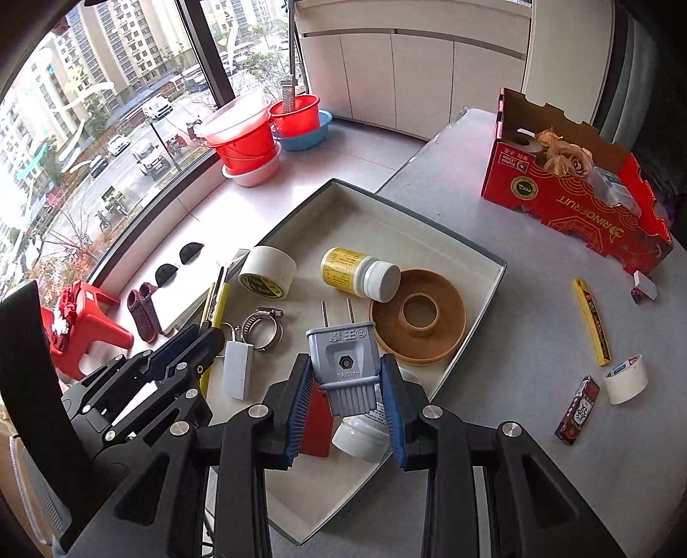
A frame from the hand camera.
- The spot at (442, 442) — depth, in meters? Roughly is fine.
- around 0.06 m
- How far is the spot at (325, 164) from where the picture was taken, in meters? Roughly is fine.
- around 1.20 m
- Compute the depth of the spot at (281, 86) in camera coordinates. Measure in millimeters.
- around 1046 mm
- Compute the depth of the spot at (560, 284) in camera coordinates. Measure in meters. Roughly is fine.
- around 0.22 m
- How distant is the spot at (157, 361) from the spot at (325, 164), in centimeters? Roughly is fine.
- around 126 cm
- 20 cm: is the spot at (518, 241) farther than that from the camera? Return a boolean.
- true
